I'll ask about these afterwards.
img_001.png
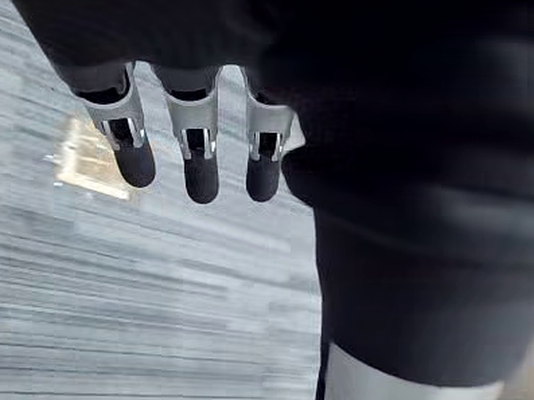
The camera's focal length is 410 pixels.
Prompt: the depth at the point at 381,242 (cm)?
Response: ~5.0 centimeters

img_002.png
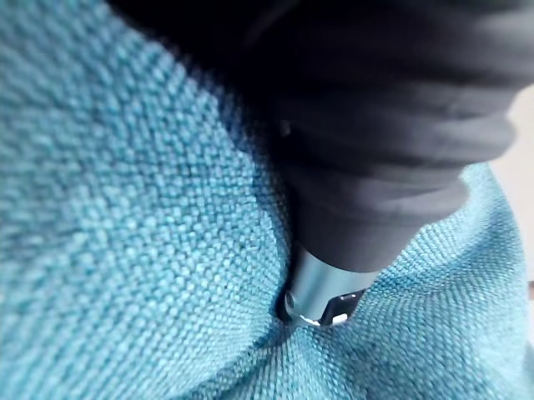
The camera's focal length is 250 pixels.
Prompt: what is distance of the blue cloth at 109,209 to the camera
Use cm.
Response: ~4.7 centimeters

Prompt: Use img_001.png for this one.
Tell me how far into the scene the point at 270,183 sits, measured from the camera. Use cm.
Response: ~17.2 centimeters

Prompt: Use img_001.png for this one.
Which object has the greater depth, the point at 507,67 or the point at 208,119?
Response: the point at 208,119

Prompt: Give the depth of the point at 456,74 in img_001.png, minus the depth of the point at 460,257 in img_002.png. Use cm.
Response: -4.5 centimeters

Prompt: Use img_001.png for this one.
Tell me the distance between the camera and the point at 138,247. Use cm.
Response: ~59.7 centimeters

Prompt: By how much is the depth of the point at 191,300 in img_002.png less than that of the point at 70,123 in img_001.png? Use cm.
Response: 53.0 centimeters

